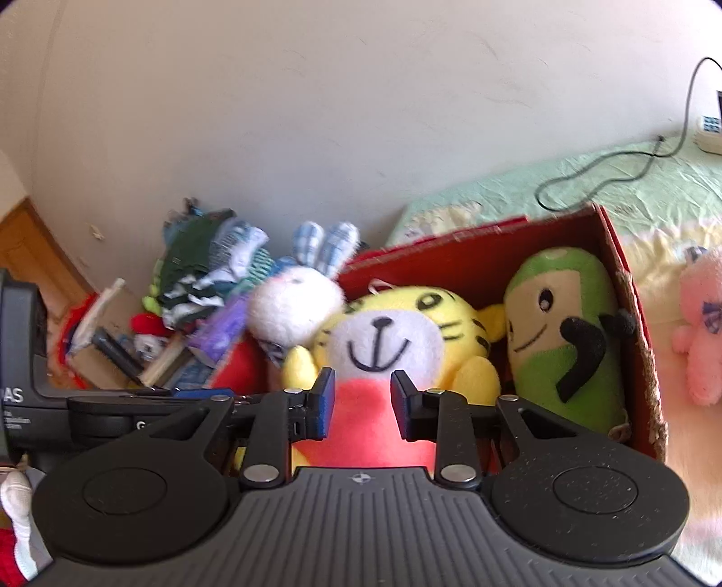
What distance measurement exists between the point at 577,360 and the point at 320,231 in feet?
0.759

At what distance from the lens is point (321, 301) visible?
25.1cm

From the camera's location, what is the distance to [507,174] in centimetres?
52.8

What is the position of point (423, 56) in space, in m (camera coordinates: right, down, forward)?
(0.097, -0.393, 0.445)

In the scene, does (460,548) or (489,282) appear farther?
(489,282)

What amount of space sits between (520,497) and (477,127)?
58.6 centimetres

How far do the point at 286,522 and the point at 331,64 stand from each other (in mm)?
643

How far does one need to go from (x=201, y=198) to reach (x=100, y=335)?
18.88 inches

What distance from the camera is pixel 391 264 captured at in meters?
0.252

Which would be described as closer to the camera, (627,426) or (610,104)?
(627,426)

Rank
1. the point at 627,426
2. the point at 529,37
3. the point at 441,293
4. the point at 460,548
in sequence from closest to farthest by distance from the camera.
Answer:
the point at 460,548 < the point at 627,426 < the point at 441,293 < the point at 529,37

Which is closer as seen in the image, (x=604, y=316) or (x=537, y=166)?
(x=604, y=316)

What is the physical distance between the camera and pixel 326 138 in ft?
2.019

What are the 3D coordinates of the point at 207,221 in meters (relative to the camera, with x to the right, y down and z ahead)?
(-0.347, -0.166, 0.679)

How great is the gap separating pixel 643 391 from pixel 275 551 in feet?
0.439

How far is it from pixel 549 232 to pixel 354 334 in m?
0.137

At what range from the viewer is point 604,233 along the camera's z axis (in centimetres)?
15.0

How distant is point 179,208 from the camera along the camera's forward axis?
90.3 cm

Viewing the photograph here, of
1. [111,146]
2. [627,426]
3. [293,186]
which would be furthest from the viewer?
[111,146]

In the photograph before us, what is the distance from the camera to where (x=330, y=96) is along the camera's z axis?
1.799ft

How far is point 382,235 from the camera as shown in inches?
29.06

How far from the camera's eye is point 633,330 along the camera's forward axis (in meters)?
0.106

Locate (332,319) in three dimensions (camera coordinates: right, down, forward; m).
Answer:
(-0.022, 0.016, 0.232)
